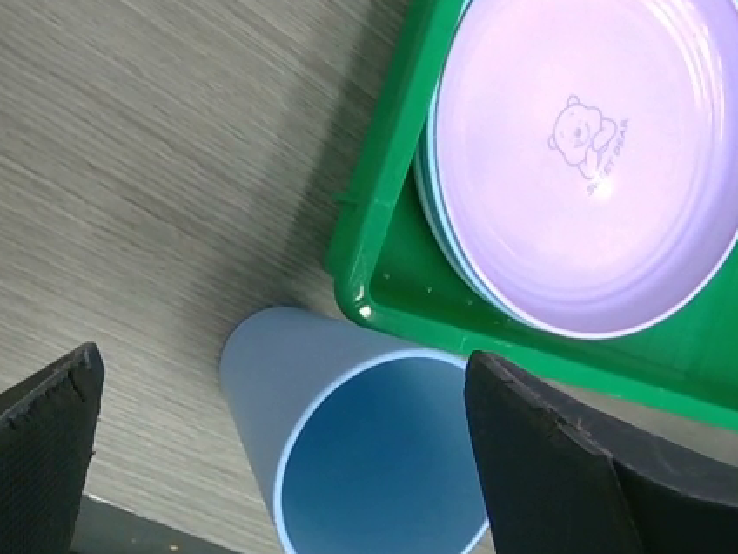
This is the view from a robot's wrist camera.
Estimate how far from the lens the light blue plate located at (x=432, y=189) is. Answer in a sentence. The picture puts the light blue plate located at (x=432, y=189) at a depth of 30.5 cm.
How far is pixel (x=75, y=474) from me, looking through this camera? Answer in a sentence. From where the picture was taken, pixel (x=75, y=474) is about 12.7 cm away.
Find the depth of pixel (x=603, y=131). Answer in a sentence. Measured from the camera, pixel (x=603, y=131) is 37.9 cm away.
